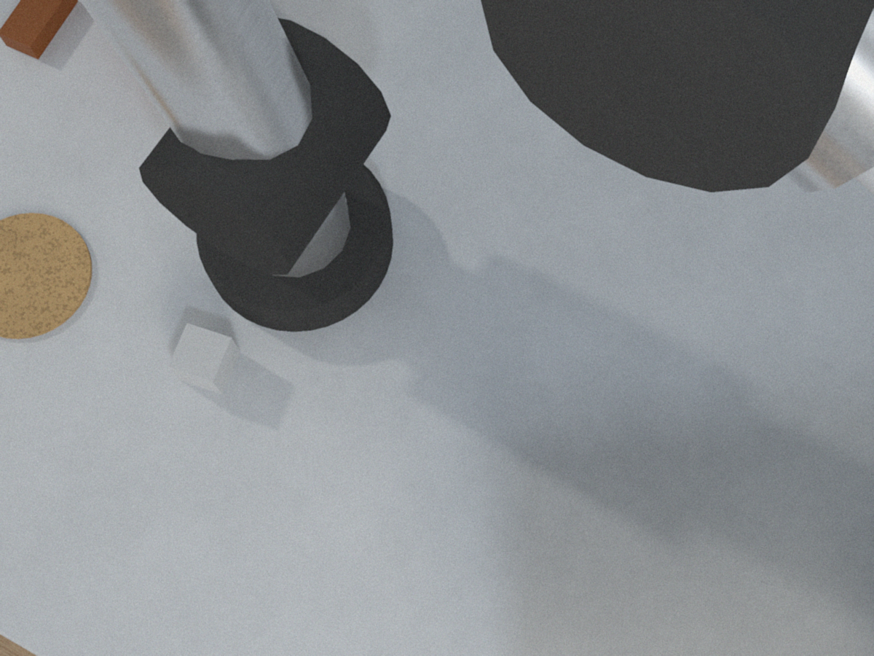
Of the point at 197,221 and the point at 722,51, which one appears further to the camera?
the point at 197,221

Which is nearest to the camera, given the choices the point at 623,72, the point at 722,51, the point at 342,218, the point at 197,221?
the point at 722,51

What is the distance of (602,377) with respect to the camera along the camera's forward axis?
0.723m

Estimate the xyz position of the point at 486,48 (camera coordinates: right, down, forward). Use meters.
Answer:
(0.037, -0.210, 0.808)

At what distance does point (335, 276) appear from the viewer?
0.711 metres

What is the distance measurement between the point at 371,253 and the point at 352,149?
11.9 centimetres

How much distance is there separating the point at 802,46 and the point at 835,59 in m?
0.016

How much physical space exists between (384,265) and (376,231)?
2.4 centimetres

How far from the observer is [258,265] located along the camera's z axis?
64.0 centimetres

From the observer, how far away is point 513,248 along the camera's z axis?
0.754 meters

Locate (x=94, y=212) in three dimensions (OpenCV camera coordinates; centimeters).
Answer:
(-24.5, -8.2, 76.7)

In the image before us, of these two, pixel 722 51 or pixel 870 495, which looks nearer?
pixel 722 51

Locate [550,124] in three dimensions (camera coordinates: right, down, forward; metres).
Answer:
(0.083, -0.149, 0.786)

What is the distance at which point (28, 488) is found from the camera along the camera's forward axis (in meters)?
0.702

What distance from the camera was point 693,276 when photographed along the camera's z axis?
0.746 m

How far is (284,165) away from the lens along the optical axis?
0.576m

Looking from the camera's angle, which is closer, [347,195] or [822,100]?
[822,100]

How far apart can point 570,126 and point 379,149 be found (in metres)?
0.454

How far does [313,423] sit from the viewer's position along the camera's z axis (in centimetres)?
71.5

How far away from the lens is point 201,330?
0.703m

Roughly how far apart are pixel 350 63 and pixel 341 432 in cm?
24.7

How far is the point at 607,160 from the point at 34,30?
0.434 meters

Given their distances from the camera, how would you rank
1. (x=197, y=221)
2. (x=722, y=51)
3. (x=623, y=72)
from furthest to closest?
(x=197, y=221)
(x=623, y=72)
(x=722, y=51)
